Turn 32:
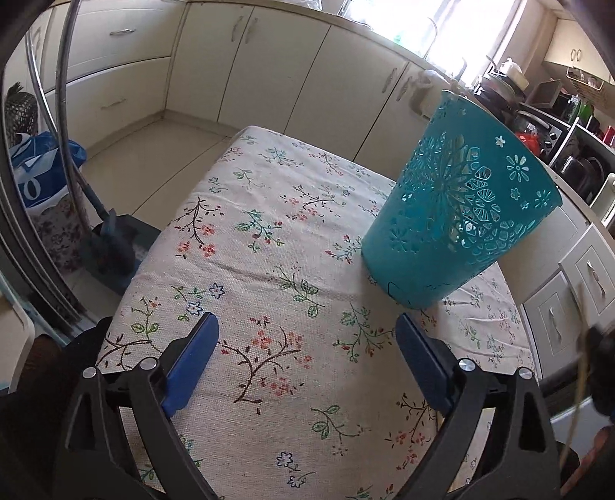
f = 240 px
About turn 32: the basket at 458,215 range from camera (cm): 12.9
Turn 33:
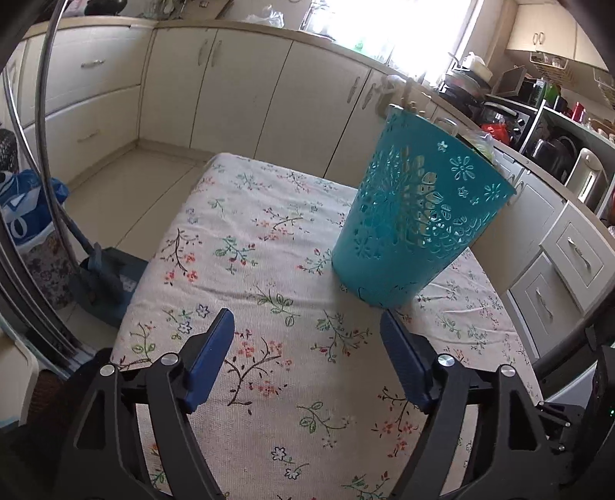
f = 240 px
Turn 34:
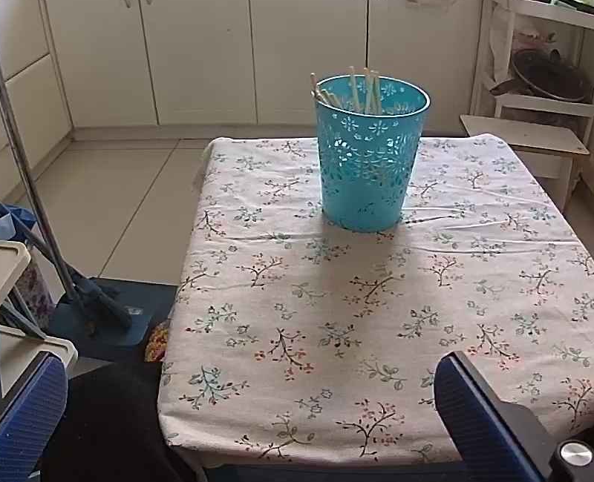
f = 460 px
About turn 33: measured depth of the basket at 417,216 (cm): 15.1
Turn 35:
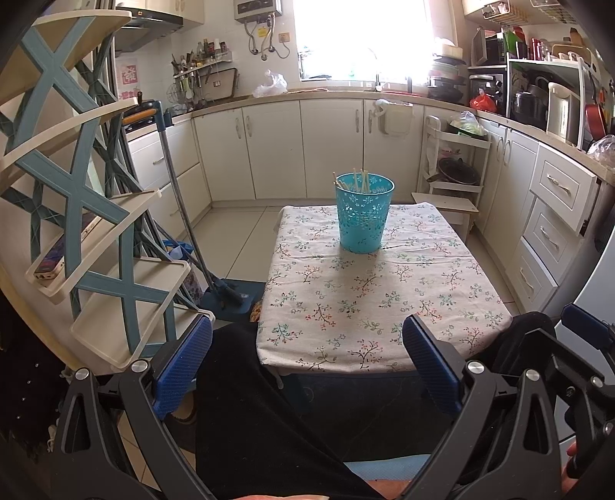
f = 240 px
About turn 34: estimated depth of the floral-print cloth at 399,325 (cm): 44.5
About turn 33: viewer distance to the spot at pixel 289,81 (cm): 87.7
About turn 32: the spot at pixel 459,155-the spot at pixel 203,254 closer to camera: spot at pixel 459,155
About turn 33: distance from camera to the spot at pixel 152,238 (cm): 70.3
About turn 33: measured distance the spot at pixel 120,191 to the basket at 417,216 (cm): 113.1
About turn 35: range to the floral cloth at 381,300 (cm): 43.6
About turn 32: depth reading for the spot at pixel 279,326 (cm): 13.9
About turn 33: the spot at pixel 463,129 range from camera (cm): 92.2
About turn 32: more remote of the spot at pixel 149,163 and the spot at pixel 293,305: spot at pixel 149,163
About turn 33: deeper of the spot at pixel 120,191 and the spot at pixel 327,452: spot at pixel 120,191
